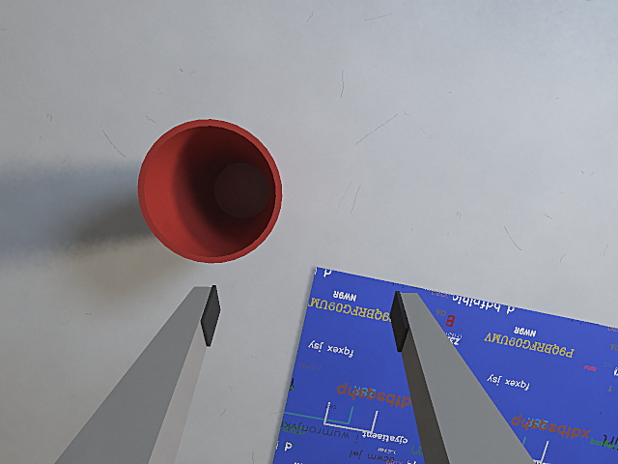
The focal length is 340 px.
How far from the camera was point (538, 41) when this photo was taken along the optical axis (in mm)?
254

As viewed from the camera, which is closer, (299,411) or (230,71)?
(230,71)

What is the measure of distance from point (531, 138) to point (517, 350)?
0.17m

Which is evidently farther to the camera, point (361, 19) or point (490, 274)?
point (490, 274)

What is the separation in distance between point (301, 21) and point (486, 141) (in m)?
0.16

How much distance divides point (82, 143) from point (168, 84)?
7.7 cm

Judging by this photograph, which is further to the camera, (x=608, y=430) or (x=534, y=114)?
(x=608, y=430)

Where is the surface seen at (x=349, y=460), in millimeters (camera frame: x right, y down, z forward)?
(34, 193, 290)

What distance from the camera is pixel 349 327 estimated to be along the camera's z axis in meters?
0.28

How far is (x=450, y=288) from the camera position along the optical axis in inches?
10.86

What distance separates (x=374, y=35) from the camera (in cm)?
24.9

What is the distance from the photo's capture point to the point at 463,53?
0.830 ft

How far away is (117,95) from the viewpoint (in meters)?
0.25

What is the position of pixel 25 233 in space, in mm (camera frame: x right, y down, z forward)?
(-213, 1, 259)

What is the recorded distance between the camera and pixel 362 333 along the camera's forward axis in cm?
27.6

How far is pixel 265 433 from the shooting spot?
0.940 feet

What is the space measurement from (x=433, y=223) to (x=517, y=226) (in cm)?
6.7
